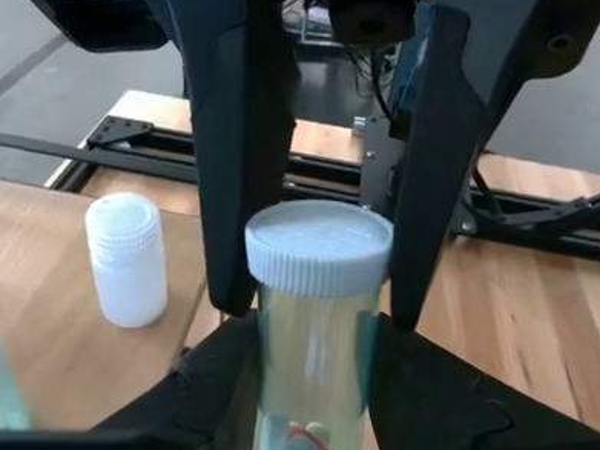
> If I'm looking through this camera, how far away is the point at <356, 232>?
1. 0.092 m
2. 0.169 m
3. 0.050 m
1
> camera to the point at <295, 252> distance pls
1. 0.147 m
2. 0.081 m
2
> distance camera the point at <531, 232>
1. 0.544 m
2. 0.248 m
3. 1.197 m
1
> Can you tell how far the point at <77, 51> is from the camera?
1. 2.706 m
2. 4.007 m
1
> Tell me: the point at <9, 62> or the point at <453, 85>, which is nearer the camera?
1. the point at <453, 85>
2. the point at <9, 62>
1
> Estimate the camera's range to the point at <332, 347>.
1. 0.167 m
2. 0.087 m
2
